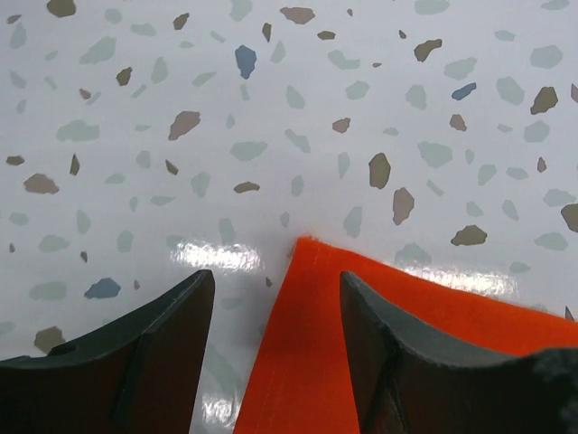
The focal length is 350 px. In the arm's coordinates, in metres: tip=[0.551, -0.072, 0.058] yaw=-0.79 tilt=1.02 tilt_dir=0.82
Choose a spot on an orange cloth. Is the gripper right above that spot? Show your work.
Orange cloth: pixel (298, 393)
Where the gripper would land: (282, 279)
Error right in the picture ≈ 0.009 m
Error up in the picture ≈ -0.059 m
Picture right, in the arm's axes = (cos(yaw), sin(yaw)) = (cos(-0.79), sin(-0.79)) = (0.704, -0.710)
Picture up, in the arm's axes = (-sin(yaw), cos(yaw)) = (0.710, 0.704)
Move = error right × picture right + error up × picture up = 0.009 × (0.704, -0.710) + (-0.059) × (0.710, 0.704) = (-0.036, -0.048) m
New position = tip + move = (0.551, -0.072) + (-0.036, -0.048) = (0.515, -0.120) m
Distance to move = √((-0.036)² + (-0.048)²) = 0.060 m
Lined up (within 0.02 m)? 0.060 ≥ 0.02, so no
